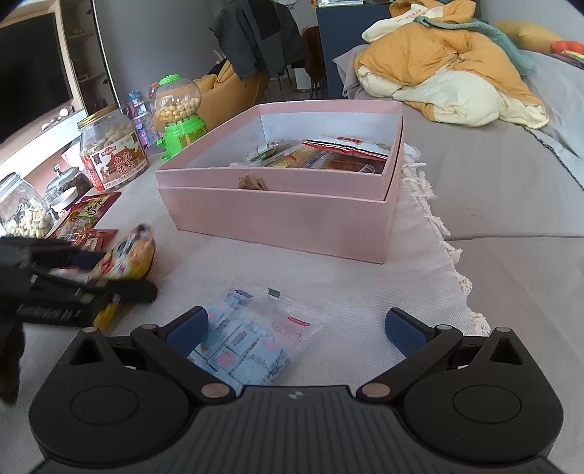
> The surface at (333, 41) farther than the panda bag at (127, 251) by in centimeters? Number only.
98.3
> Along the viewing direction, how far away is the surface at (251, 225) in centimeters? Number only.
20.7
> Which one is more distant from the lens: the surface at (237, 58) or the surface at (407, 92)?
surface at (237, 58)
